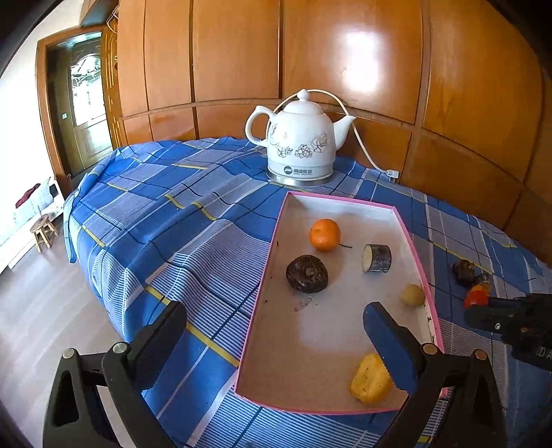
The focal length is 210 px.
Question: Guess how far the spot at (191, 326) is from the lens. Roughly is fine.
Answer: The spot at (191, 326) sits about 19 cm away.

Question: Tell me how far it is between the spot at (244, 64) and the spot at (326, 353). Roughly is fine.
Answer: That's roughly 74 cm.

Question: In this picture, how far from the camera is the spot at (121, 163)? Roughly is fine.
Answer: Maybe 59 cm.

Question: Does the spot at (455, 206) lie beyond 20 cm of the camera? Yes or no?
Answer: yes

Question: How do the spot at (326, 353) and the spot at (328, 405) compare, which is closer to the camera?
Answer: It's the spot at (328, 405).

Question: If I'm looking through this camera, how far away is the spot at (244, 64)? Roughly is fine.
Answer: Maybe 49 cm.

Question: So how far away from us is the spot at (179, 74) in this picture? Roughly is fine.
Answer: Looks like 59 cm.

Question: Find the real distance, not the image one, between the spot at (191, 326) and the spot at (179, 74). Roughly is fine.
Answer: The distance is about 91 cm.

